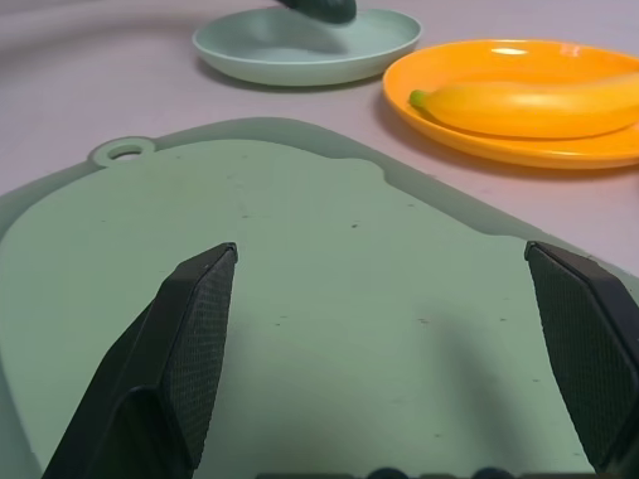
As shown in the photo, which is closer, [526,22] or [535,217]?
[535,217]

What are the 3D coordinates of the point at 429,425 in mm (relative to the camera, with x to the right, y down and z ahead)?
(32, 55, 146)

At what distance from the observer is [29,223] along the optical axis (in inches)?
9.51

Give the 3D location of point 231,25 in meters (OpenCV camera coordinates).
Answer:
(-0.078, -0.191, 0.440)

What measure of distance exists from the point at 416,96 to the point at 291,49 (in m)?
0.169

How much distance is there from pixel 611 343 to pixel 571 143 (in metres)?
0.215

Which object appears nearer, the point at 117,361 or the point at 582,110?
the point at 117,361

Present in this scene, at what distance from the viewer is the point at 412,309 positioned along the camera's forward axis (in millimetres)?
182

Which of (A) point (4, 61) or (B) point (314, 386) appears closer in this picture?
(B) point (314, 386)

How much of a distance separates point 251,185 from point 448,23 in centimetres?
32.8

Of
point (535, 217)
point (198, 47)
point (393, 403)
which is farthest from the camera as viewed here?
point (198, 47)

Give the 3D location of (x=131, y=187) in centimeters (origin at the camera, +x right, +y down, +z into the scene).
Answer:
(-9.8, -2.7, 26.2)

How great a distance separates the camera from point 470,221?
22.3 centimetres

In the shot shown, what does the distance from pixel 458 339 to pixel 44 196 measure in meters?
0.220

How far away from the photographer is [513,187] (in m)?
0.245

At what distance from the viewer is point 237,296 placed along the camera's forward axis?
0.195 m

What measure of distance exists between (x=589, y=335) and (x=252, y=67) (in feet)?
1.019

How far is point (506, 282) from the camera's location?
0.623ft

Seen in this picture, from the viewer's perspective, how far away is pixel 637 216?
0.218 metres

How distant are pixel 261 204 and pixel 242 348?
88 millimetres

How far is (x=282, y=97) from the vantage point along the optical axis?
0.352 meters

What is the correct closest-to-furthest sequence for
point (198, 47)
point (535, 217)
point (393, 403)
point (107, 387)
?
point (107, 387) → point (393, 403) → point (535, 217) → point (198, 47)

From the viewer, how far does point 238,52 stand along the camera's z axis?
41.7cm
